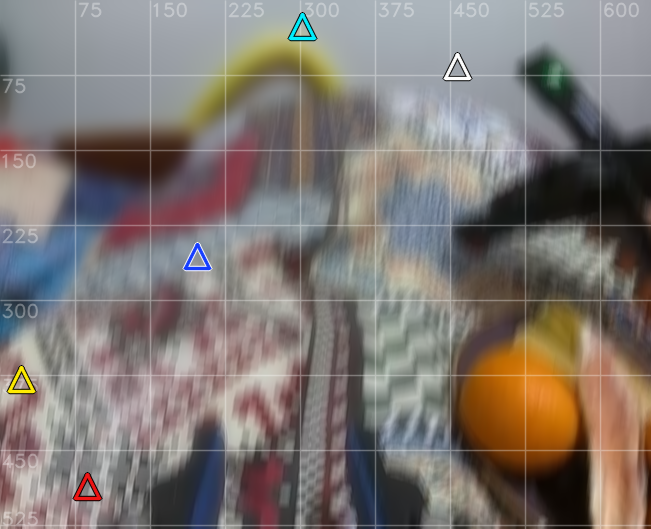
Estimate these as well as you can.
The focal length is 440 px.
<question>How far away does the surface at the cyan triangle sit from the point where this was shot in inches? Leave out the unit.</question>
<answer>45.8</answer>
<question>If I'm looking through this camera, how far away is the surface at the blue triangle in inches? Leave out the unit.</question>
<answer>13.3</answer>
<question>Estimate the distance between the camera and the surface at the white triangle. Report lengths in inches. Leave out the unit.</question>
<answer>50.4</answer>
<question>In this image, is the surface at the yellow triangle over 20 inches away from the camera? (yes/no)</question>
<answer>No.</answer>
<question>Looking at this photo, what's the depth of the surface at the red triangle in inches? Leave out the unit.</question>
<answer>5.7</answer>
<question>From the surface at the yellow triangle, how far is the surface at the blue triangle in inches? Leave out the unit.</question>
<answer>7.3</answer>
